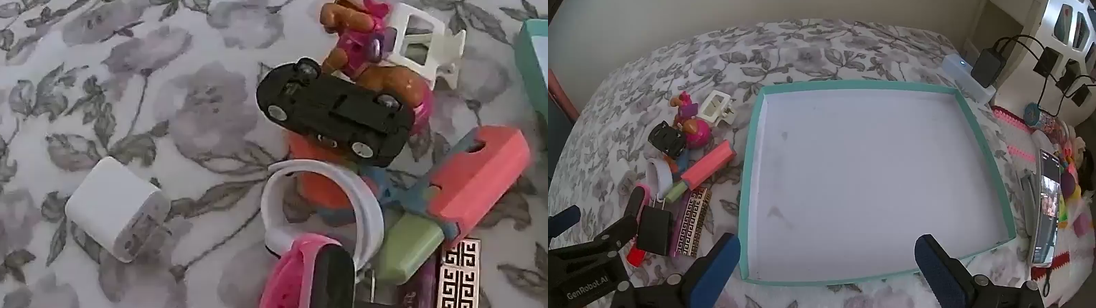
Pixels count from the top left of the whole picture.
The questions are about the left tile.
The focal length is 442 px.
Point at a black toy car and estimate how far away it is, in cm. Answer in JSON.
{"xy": [335, 107], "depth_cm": 19.6}
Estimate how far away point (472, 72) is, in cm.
24.6
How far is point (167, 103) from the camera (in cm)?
27.4
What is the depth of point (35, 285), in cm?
23.6
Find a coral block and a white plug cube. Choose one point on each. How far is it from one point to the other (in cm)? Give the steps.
Coral block: at (476, 170), depth ~ 18.5 cm
White plug cube: at (119, 207), depth ~ 21.7 cm
Offset in the image plane ~ 17.2 cm
Depth offset = 21.7 - 18.5 = 3.2 cm
Straight-line distance = sqrt(offset in the image plane**2 + depth offset**2) = sqrt(17.2**2 + 3.2**2) = 17.5 cm
